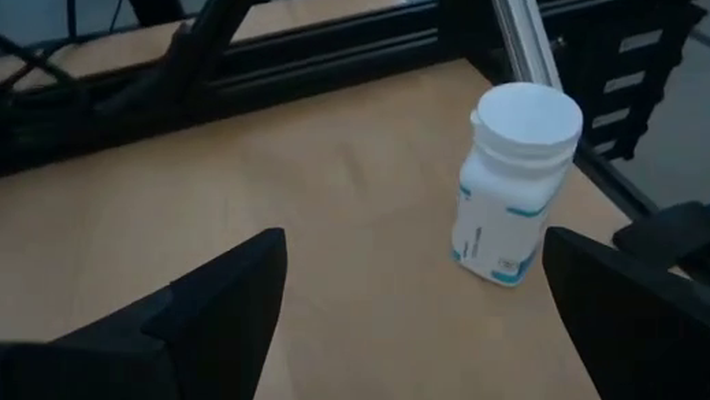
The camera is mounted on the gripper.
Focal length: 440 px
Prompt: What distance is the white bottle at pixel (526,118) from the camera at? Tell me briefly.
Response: In camera coordinates, the white bottle at pixel (526,118) has a depth of 160 millimeters.

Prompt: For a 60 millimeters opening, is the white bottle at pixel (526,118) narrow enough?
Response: Yes

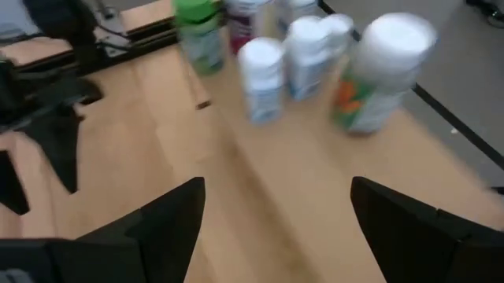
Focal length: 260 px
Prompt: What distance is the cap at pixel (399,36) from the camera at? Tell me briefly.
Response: In camera coordinates, the cap at pixel (399,36) has a depth of 201 millimeters.

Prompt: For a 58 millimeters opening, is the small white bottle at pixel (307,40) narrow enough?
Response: Yes

